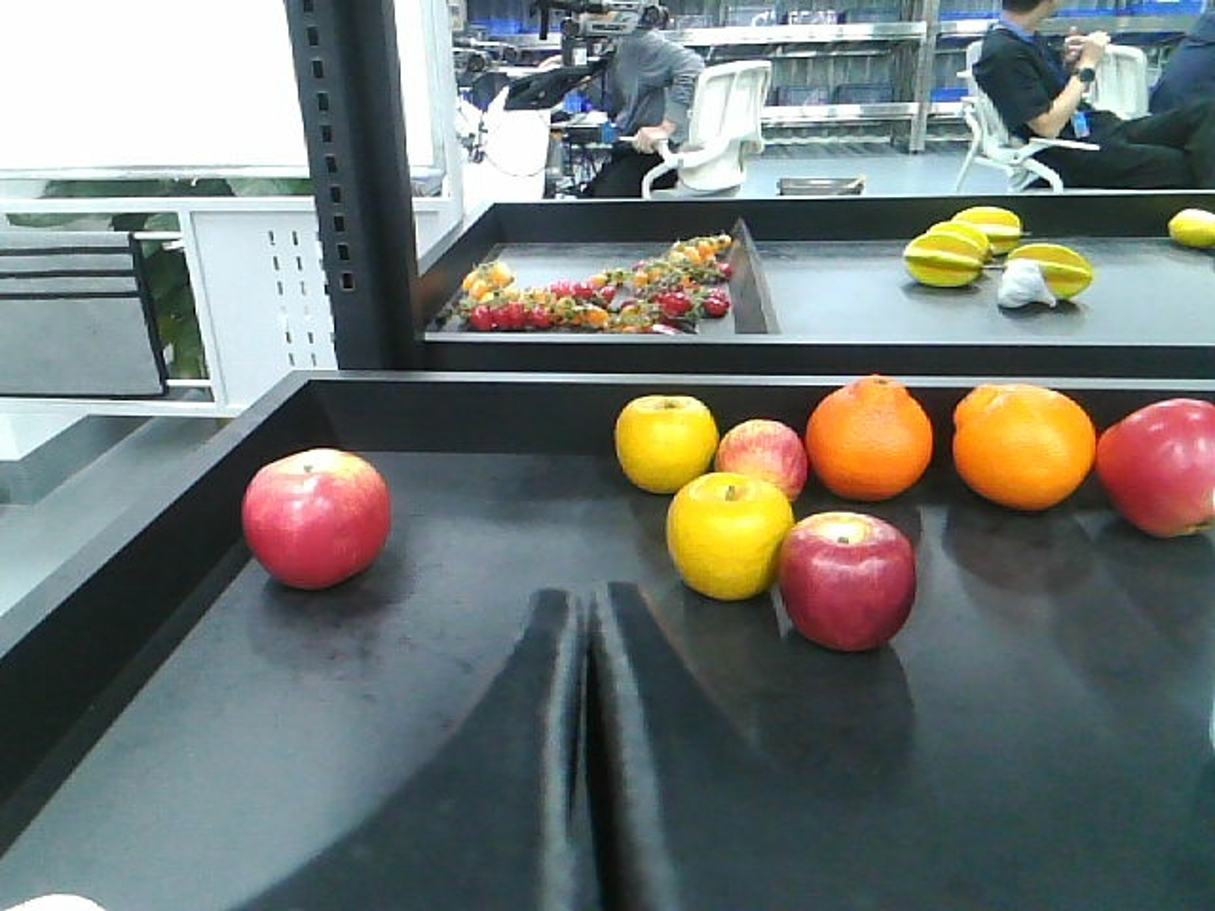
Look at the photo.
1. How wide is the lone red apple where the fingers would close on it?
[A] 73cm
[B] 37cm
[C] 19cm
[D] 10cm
[D] 10cm
